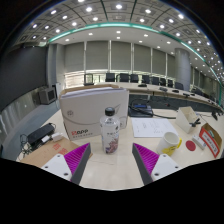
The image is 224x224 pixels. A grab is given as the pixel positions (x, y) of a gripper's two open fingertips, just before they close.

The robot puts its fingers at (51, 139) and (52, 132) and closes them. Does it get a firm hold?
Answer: No

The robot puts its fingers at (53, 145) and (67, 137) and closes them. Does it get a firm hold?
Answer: No

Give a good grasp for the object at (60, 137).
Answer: [[51, 142], [64, 134]]

